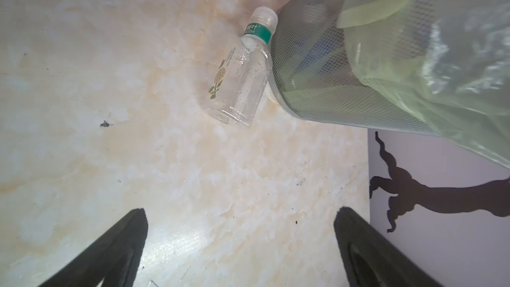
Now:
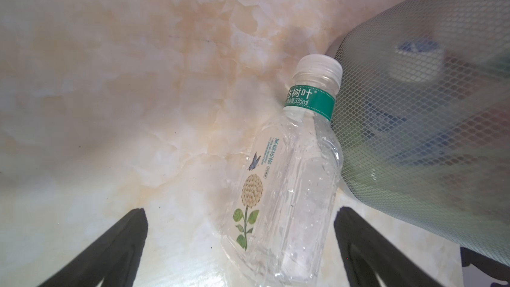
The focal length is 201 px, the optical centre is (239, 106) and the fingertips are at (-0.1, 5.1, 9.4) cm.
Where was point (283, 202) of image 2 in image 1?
[236, 78]
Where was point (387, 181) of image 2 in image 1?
[298, 83]
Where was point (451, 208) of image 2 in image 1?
[325, 86]
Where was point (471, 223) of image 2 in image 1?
[333, 93]
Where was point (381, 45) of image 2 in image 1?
[301, 5]
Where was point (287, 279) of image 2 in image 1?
[236, 114]
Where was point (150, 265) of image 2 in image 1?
[161, 113]
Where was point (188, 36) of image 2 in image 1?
out of view
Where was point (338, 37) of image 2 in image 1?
[283, 5]
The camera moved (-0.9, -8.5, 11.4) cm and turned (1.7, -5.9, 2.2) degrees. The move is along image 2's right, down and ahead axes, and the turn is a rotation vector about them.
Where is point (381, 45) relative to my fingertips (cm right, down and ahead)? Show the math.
Match in image 1: (301, 5)
Lens distortion: small
With the camera's turn undone = (301, 5) rotated by (-1.7, 5.9, -2.2) degrees = (319, 6)
Disparity in x = 319 - 381 = -62 px
Pixels from centre = 319 - 239 = 80 px
Depth = (focal length * move right - pixels from centre * move ahead) / disparity = (201 * (-0.9) - 80 * 11.4) / (-62) = (-180.9 - 912) / (-62) = -1092.9 / (-62) = 17.6 cm
Right of the camera: about 12.4 cm
Down from the camera: about -5.0 cm
Offset = (right, down, depth) - fingertips = (12.4, -5.0, 17.6) - (-0.1, 5.1, 9.4) = (12.5, -10.1, 8.2) cm
Is that point where the fingertips would close? no
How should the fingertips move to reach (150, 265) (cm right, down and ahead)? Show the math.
Match in image 1: (161, 113)
Lens distortion: small
With the camera's turn undone = (161, 113) rotated by (-1.7, 5.9, -2.2) degrees = (184, 121)
Disparity in y = 121 - 265 = -144 px
Pixels from centre = 121 - 106 = 15 px
Depth = (focal length * move down - pixels from centre * move ahead) / disparity = (201 * (-8.5) - 15 * 11.4) / (-144) = (-1708.5 - 171) / (-144) = -1879.5 / (-144) = 13.1 cm
Right of the camera: about -5.8 cm
Down from the camera: about 9.7 cm
Offset = (right, down, depth) - fingertips = (-5.8, 9.7, 13.1) - (-0.1, 5.1, 9.4) = (-5.7, 4.6, 3.7) cm
Is that point where the fingertips would close? no
